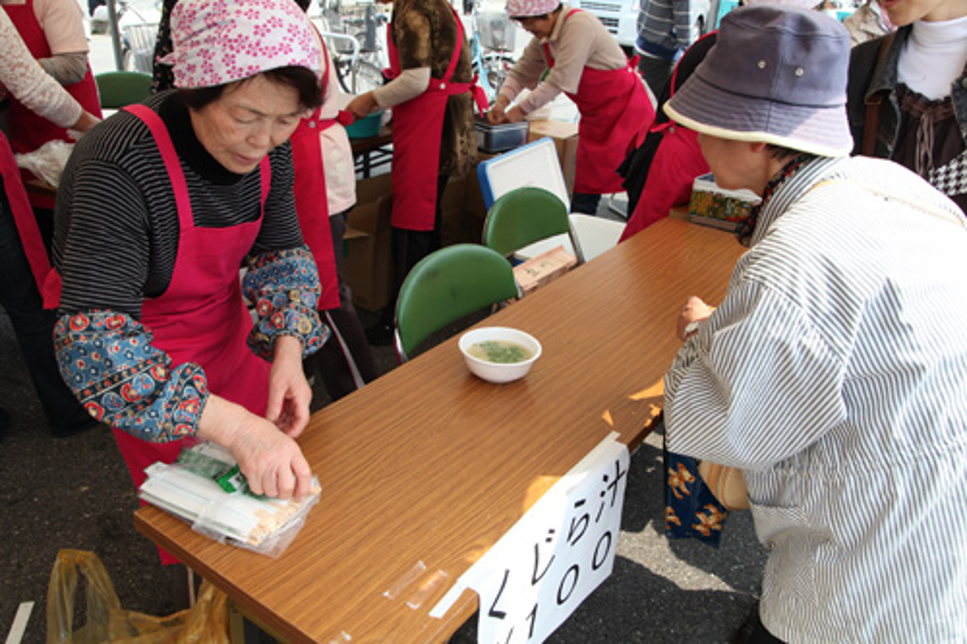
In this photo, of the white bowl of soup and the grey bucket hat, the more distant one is the white bowl of soup.
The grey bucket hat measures 0.25 m across.
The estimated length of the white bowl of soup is 0.15 m.
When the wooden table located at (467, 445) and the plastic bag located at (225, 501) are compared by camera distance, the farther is the wooden table.
